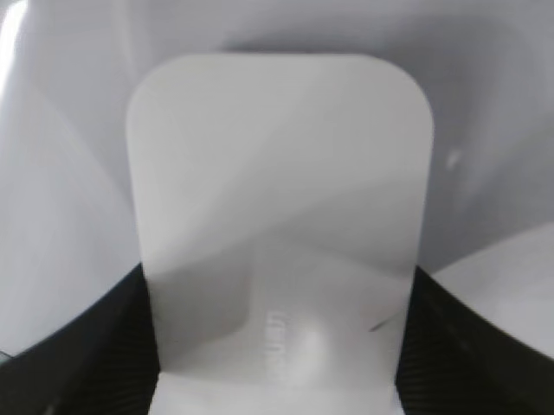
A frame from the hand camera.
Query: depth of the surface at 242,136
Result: 8.6 cm
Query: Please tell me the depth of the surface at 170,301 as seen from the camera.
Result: 10.2 cm
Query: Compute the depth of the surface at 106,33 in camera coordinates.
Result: 11.5 cm
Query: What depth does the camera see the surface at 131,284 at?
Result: 9.8 cm
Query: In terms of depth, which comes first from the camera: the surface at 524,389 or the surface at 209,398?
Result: the surface at 524,389
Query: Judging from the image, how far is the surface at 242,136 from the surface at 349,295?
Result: 4.4 cm
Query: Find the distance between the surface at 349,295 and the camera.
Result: 9.8 cm
